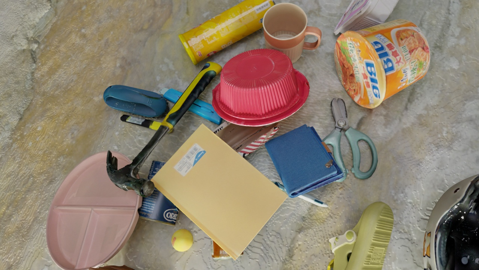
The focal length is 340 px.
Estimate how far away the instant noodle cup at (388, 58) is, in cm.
64.2
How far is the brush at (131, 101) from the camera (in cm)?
71.9
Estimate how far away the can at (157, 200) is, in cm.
65.3
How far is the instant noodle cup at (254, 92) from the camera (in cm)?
65.6
